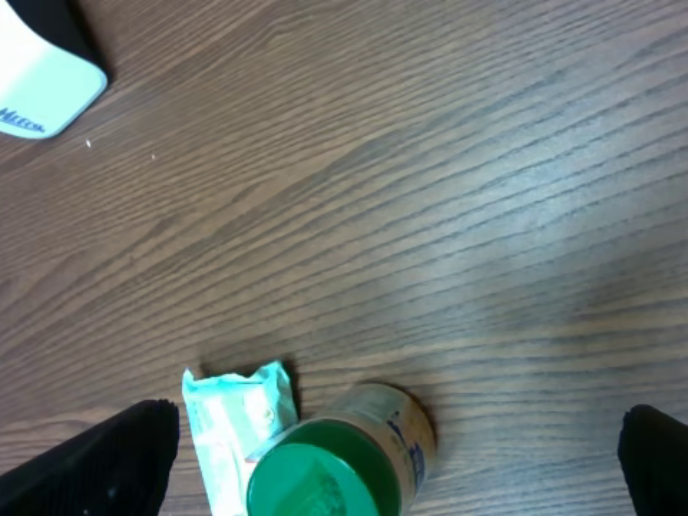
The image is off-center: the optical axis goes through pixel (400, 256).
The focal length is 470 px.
Q1. Give the teal packet's coordinates in the camera frame, in cm, with axes x right, y forward, z up.
A1. (-9.4, 27.3, -8.9)

Q2. The green-lidded jar's position minus the fingertip position, in camera axes x right, y forward, z up, units of cm: what is it?
A2. (-2.1, 9.3, -5.0)

